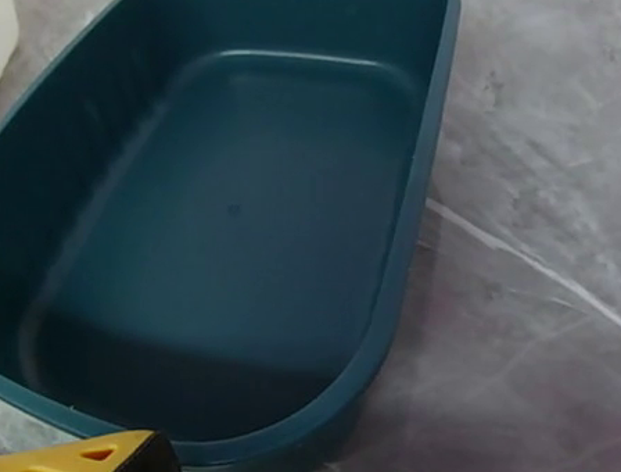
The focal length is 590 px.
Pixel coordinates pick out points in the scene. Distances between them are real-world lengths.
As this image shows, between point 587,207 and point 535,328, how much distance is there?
2.66 inches

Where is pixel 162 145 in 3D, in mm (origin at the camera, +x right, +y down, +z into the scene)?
(-73, -42, 277)

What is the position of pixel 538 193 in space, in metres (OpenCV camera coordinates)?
(0.098, -0.018, 0.239)

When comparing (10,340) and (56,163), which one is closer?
(10,340)

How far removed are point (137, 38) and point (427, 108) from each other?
164 millimetres

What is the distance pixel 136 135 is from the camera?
0.911 feet

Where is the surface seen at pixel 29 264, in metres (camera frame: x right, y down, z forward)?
(-0.117, 0.014, 0.218)

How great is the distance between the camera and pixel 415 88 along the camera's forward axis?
10.95 inches

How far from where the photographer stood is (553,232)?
8.89 inches

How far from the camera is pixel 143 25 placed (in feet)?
0.888

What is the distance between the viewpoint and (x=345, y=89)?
0.289 m

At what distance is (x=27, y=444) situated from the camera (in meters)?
0.188

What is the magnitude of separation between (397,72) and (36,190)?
183mm

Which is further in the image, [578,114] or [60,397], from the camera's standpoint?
[578,114]

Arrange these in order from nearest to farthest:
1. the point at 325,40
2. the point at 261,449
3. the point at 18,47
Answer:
the point at 261,449
the point at 325,40
the point at 18,47

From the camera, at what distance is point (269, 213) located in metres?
0.243

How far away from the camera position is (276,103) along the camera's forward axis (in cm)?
28.8

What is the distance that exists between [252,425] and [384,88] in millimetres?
178

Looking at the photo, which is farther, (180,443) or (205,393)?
(205,393)

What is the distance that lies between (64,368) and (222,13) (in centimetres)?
19.9

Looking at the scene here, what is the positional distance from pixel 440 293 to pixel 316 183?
73 mm

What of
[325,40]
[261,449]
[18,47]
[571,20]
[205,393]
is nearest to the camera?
[261,449]

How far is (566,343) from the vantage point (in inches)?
7.61
